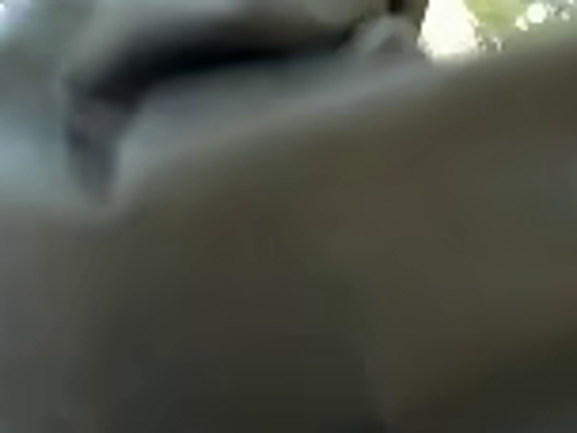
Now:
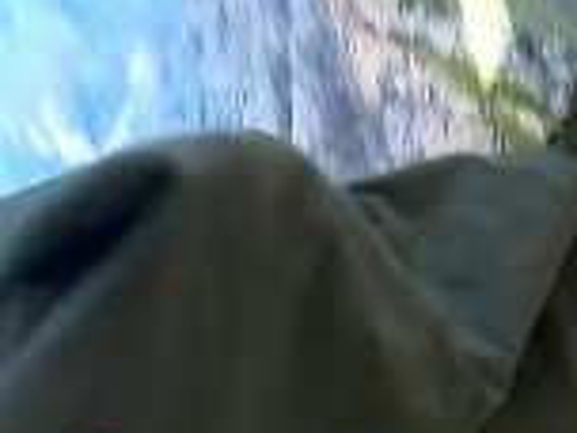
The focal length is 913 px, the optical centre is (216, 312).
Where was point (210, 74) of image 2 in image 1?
out of view
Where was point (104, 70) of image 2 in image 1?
out of view
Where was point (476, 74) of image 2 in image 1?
out of view
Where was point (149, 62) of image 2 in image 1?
out of view
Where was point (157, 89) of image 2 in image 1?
out of view
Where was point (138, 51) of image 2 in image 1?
out of view
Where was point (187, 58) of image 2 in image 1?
out of view
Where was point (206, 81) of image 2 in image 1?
out of view
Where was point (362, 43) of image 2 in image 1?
out of view
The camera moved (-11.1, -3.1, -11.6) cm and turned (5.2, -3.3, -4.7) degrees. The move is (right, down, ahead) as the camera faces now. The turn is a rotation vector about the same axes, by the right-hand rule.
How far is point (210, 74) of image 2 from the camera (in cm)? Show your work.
Match in image 1: out of view, so can't triangulate
Depth by eye ~ 43.7 cm
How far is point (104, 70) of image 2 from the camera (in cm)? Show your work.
Match in image 1: out of view, so can't triangulate
Depth by eye ~ 41.9 cm
